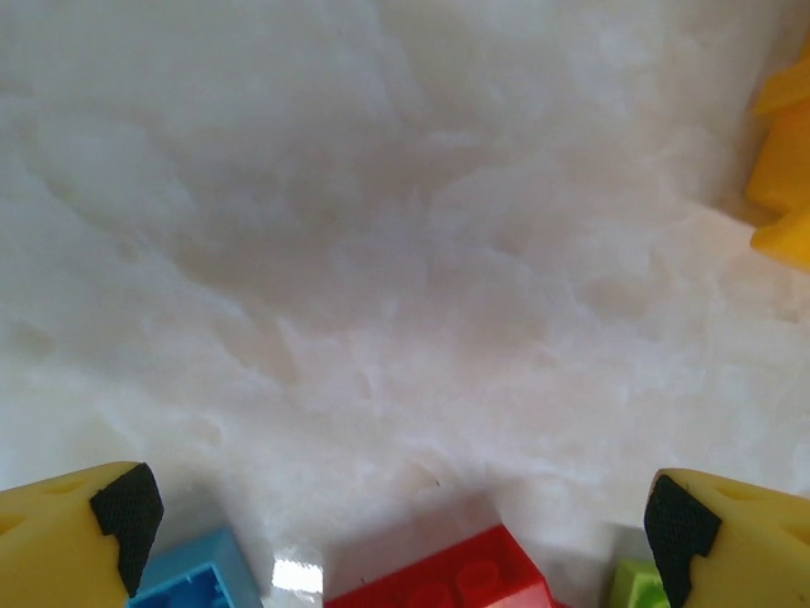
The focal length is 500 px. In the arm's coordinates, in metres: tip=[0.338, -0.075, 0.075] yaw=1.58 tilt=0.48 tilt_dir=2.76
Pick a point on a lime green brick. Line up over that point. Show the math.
Lime green brick: pixel (633, 587)
Where the gripper would land: (360, 415)
Gap right in the image ≈ 0.089 m
Gap up in the image ≈ -0.058 m
Image right, in the arm's axes = (cos(yaw), sin(yaw)) = (cos(1.58), sin(1.58)) = (-0.009, 1.000)
Image up, in the arm's axes = (-sin(yaw), cos(yaw)) = (-1.000, -0.009)
Move = gap right × image right + gap up × image up = 0.089 × (-0.009, 1.000) + (-0.058) × (-1.000, -0.009) = (0.057, 0.090) m
New position = tip + move = (0.338, -0.075) + (0.057, 0.090) = (0.395, 0.015) m
Length of the move = √(0.057² + 0.090²) = 0.107 m
Already lined up (within 0.02 m)? 0.107 ≥ 0.02, so no
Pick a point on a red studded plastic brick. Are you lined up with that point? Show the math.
Red studded plastic brick: pixel (443, 576)
Where the gripper would land: (360, 415)
Gap right in the image ≈ 0.025 m
Gap up in the image ≈ -0.049 m
Image right, in the arm's axes = (cos(yaw), sin(yaw)) = (cos(1.58), sin(1.58)) = (-0.009, 1.000)
Image up, in the arm's axes = (-sin(yaw), cos(yaw)) = (-1.000, -0.009)
Move = gap right × image right + gap up × image up = 0.025 × (-0.009, 1.000) + (-0.049) × (-1.000, -0.009) = (0.049, 0.025) m
New position = tip + move = (0.338, -0.075) + (0.049, 0.025) = (0.387, -0.050) m
Length of the move = √(0.049² + 0.025²) = 0.055 m
Lined up (within 0.02 m)? 0.055 ≥ 0.02, so no
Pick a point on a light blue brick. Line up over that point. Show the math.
Light blue brick: pixel (191, 571)
Where the gripper would land: (360, 415)
Gap right in the image ≈ -0.046 m
Gap up in the image ≈ -0.036 m
Image right, in the arm's axes = (cos(yaw), sin(yaw)) = (cos(1.58), sin(1.58)) = (-0.009, 1.000)
Image up, in the arm's axes = (-sin(yaw), cos(yaw)) = (-1.000, -0.009)
Move = gap right × image right + gap up × image up = -0.046 × (-0.009, 1.000) + (-0.036) × (-1.000, -0.009) = (0.036, -0.046) m
New position = tip + move = (0.338, -0.075) + (0.036, -0.046) = (0.374, -0.121) m
Length of the move = √(0.036² + (-0.046)²) = 0.058 m
Already lined up (within 0.02 m)? 0.058 ≥ 0.02, so no
